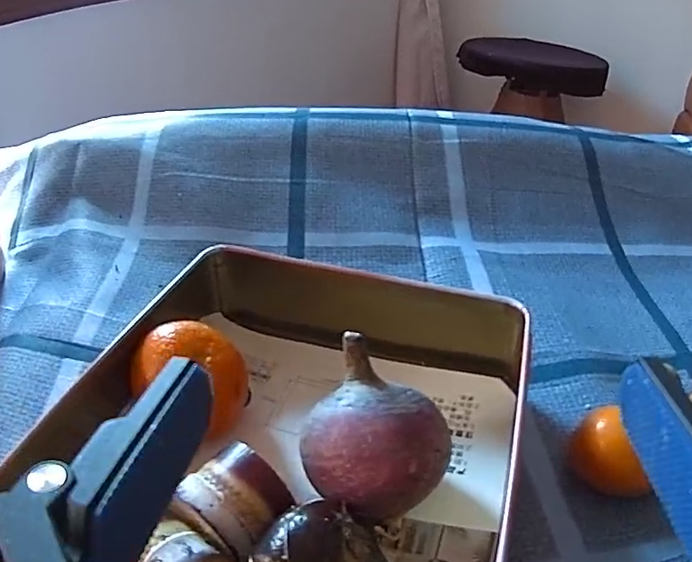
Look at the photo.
<question>From where this photo was taken, how far away is the surface at 415,309? (Unit: cm) Tell me briefly.</question>
<answer>About 23.7 cm from the camera.</answer>
<question>From where this photo was taken, how far away is the surface at 104,78? (Unit: cm) Tell me briefly.</question>
<answer>About 108.2 cm from the camera.</answer>
<question>From where this photo was taken, how far away is the surface at 206,447? (Unit: cm) Tell me briefly.</question>
<answer>About 20.6 cm from the camera.</answer>
<question>From where this photo was taken, how far away is the surface at 547,321? (Unit: cm) Tell me briefly.</question>
<answer>About 26.8 cm from the camera.</answer>
<question>From where this photo was taken, how far away is the surface at 329,370? (Unit: cm) Tell me briefly.</question>
<answer>About 25.0 cm from the camera.</answer>
<question>From where this photo was taken, how far away is the surface at 255,524? (Unit: cm) Tell me briefly.</question>
<answer>About 15.4 cm from the camera.</answer>
<question>270 cm — is the surface at 432,35 closer than that to the camera? Write 1 for yes and 0 for no.</question>
<answer>1</answer>
<question>distance between the surface at 329,370 and the surface at 415,309? (Unit: cm) Tell me briefly.</question>
<answer>5.0 cm</answer>
